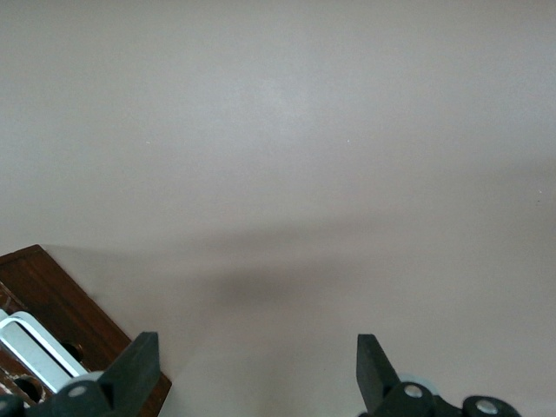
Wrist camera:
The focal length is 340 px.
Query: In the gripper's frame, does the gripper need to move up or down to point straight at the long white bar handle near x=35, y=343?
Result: Down.
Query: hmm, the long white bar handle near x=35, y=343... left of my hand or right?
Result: Left.
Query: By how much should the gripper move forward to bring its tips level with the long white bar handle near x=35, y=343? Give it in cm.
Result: 26.3 centimeters.
